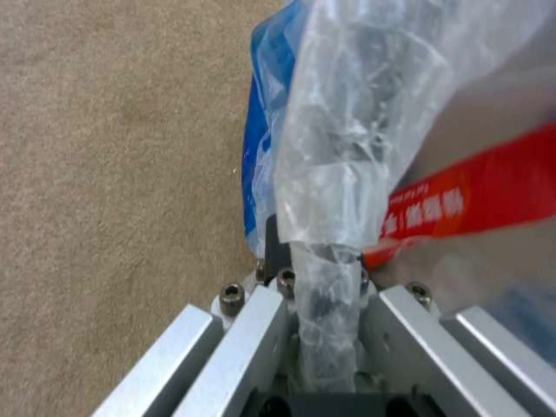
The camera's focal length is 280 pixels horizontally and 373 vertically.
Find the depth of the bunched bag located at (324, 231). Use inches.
about 3.6 in
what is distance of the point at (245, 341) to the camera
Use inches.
about 2.9 in
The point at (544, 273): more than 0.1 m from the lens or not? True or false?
true
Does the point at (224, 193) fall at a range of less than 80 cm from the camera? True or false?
true
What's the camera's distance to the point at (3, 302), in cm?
about 27.8 cm
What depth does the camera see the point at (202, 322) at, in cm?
about 8.1 cm
